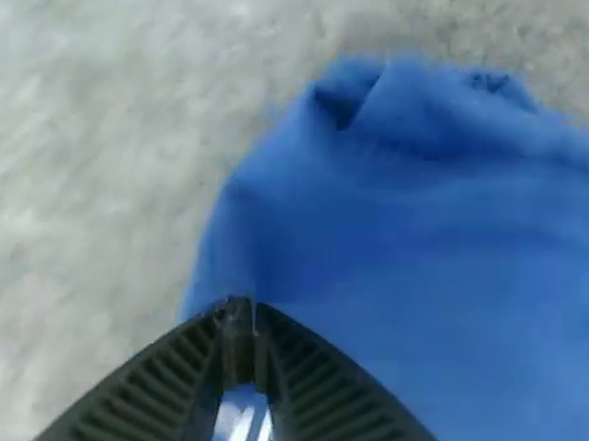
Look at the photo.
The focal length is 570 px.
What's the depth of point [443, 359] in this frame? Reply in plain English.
It's roughly 12.8 cm from the lens.
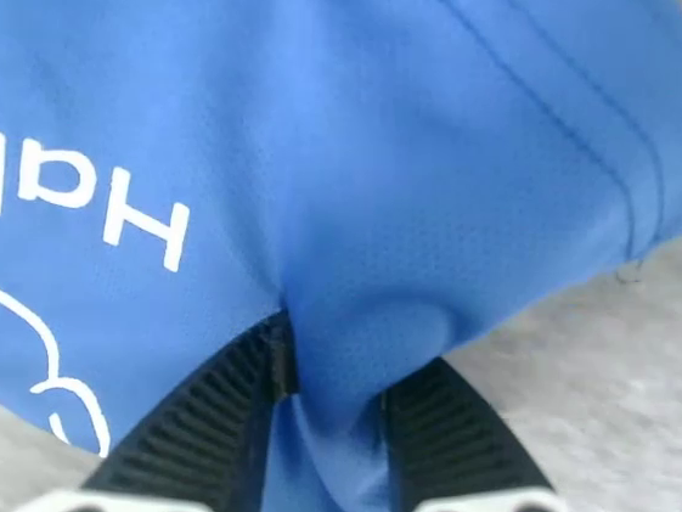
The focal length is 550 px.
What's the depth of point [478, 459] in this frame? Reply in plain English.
It's roughly 8.8 cm from the lens.
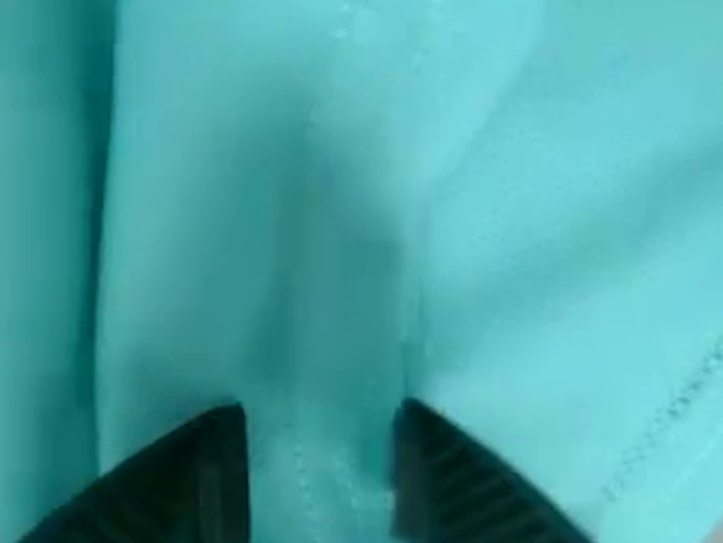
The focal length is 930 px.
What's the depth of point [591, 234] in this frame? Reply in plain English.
It's roughly 11.5 cm from the lens.
